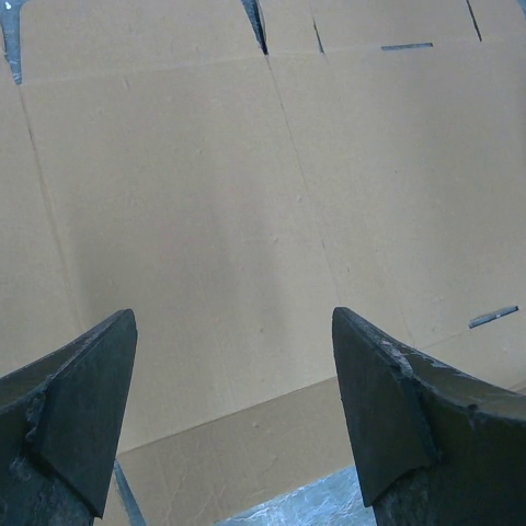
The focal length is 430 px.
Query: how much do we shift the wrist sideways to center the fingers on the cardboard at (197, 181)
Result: 23 mm left
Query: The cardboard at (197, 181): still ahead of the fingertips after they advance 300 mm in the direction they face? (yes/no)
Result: No
